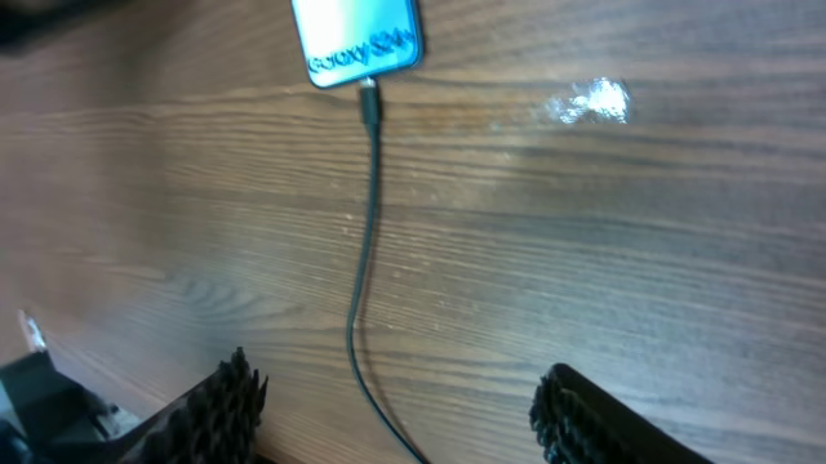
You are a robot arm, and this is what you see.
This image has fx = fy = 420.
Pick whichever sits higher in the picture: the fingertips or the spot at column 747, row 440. The fingertips
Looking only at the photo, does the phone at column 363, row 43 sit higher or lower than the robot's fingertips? Higher
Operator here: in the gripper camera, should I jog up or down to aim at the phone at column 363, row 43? Up
